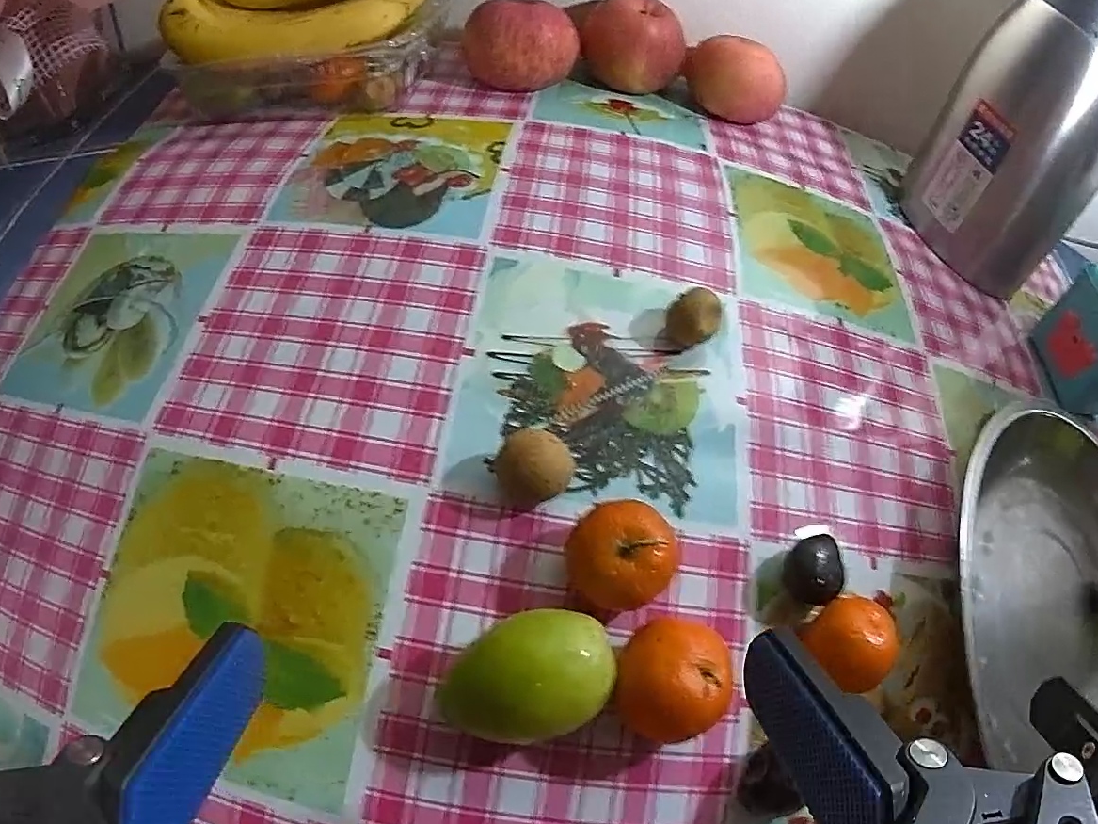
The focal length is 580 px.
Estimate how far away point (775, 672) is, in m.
0.093
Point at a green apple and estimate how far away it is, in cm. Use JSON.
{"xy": [539, 672], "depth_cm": 15.1}
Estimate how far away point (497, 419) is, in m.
0.224
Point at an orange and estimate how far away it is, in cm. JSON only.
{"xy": [676, 664], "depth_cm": 15.4}
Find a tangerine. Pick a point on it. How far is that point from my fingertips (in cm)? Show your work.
Where the fingertips would meet: pixel (499, 609), depth ≈ 13.1 cm
Tangerine: pixel (623, 544), depth ≈ 17.4 cm
Ahead = object depth − fingertip depth = 17.4 − 13.1 = 4.3 cm
Right of the fingertips ≈ 3.8 cm
Down from the fingertips ≈ -0.8 cm
Total distance = √(ahead² + right² + down²) = √(4.3² + 3.8² + (-0.8)²) = 5.8 cm
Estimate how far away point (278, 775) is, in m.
0.160
